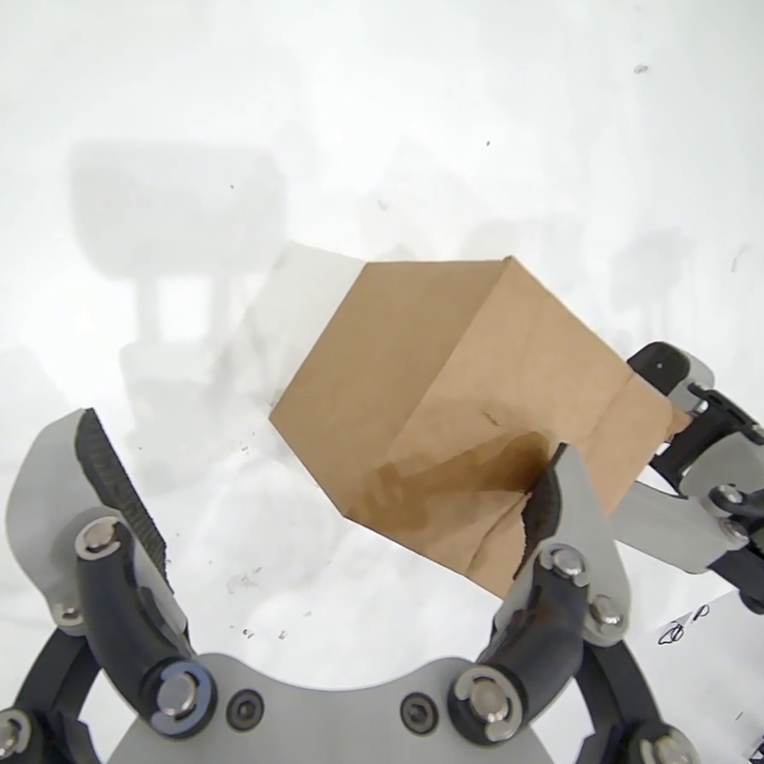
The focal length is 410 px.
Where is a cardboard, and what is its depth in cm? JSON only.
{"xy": [447, 379], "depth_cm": 10.2}
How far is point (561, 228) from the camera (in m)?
0.20
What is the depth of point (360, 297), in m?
0.16
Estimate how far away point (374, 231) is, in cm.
16.5
